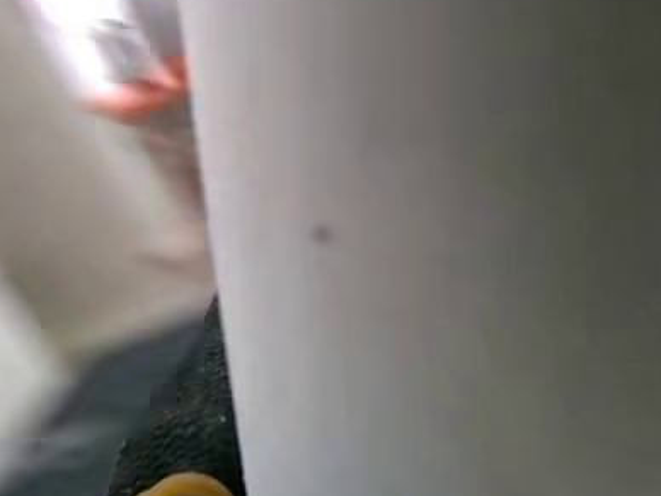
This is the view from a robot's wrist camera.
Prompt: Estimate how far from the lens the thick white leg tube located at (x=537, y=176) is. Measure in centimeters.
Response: About 4.4cm.

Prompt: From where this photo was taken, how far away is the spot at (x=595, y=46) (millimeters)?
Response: I'd say 39mm.

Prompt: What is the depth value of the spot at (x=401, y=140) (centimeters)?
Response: About 4.5cm from the camera.

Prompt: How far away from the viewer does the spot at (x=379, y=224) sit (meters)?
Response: Somewhere near 0.049m.

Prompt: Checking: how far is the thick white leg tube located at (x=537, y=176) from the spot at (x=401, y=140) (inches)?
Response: Straight line: 0.4in.

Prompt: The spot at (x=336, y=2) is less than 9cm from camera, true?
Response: yes

